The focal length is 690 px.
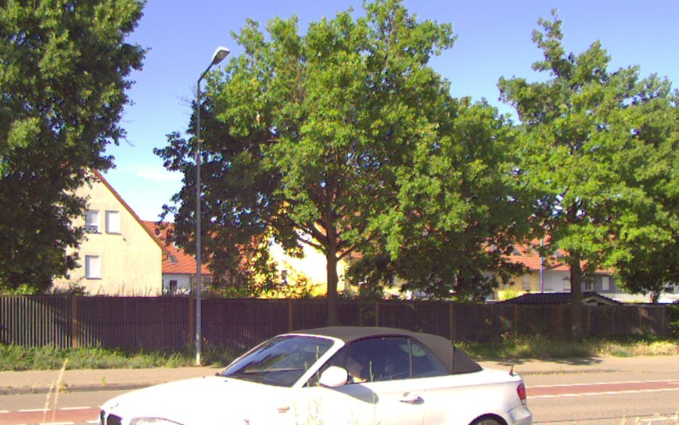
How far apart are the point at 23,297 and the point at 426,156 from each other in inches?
487

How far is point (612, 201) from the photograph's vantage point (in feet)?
92.3

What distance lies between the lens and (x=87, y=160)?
17024 mm

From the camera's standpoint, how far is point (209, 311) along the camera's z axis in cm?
2298

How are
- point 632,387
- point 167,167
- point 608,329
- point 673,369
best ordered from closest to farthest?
point 632,387, point 167,167, point 673,369, point 608,329

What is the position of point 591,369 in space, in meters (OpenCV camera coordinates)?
(7.77, 4.80, 23.04)

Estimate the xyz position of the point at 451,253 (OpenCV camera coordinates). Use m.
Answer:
(4.11, 1.55, 27.27)

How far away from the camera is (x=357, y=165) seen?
23.4 meters

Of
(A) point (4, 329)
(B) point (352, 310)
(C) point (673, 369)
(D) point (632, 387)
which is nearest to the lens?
(D) point (632, 387)

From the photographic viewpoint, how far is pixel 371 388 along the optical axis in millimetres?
5769

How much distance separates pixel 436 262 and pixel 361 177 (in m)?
8.16

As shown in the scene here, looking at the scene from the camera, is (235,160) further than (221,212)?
No

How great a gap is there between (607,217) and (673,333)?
12.5 metres

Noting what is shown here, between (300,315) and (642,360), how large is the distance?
12.3 meters

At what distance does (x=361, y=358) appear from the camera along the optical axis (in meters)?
6.29

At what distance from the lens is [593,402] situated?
527 inches

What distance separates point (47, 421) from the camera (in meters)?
9.31

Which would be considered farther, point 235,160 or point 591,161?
point 591,161

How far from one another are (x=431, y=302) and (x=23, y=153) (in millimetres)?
17583

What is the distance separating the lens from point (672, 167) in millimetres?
28329

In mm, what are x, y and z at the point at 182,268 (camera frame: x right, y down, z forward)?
(-17965, 6037, 77223)

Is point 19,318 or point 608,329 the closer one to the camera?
point 19,318

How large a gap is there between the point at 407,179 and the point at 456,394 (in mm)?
13631
